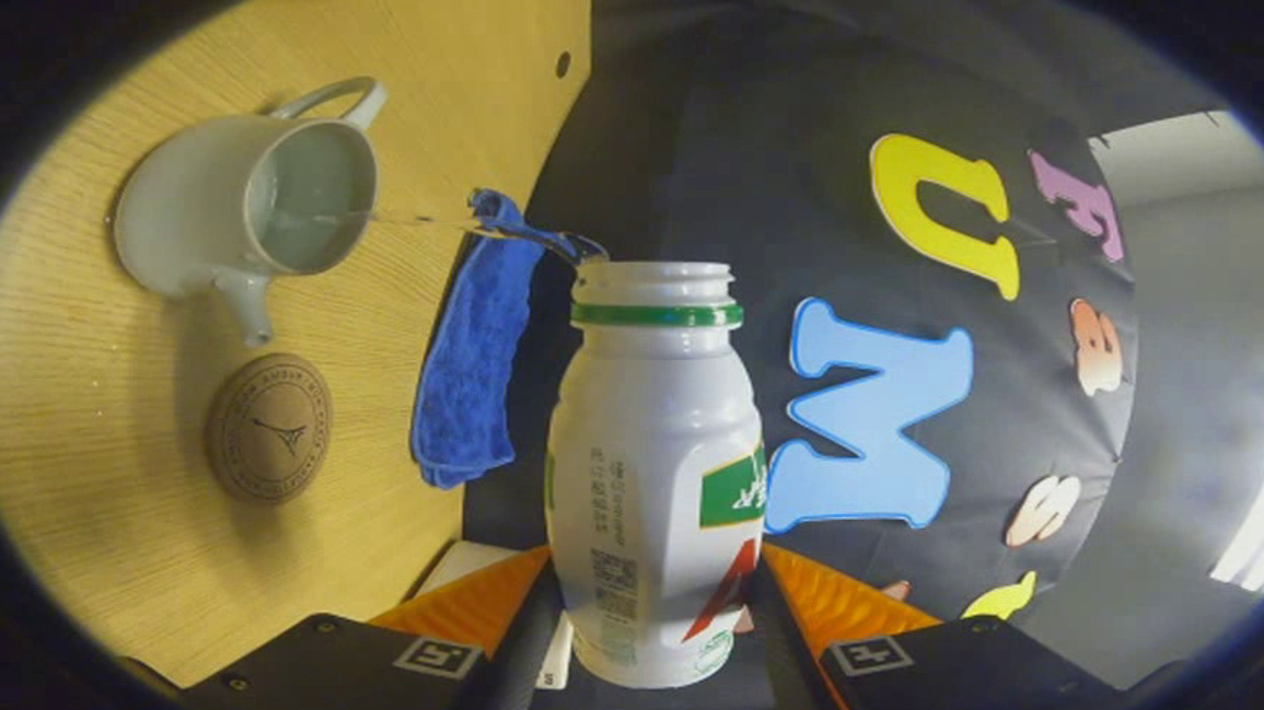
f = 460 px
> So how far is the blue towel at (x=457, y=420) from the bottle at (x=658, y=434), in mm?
About 287 millimetres.
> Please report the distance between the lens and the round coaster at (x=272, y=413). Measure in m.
Its depth is about 0.147 metres.
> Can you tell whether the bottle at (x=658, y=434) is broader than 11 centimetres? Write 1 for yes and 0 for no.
0
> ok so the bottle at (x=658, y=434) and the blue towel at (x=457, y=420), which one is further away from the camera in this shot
The blue towel is further.
